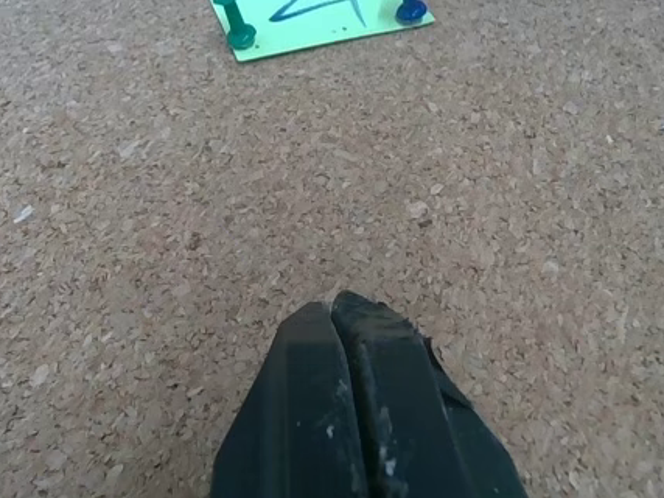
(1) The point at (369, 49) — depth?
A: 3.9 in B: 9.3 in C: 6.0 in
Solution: C
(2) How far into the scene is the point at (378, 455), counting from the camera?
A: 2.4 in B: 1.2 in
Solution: A
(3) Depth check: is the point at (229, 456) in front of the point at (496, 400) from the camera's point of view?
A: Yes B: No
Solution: A
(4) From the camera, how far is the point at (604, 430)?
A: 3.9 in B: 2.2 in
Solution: A
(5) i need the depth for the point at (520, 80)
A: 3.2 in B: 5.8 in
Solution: B
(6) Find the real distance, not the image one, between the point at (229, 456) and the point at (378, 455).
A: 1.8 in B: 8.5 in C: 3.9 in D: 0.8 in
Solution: D
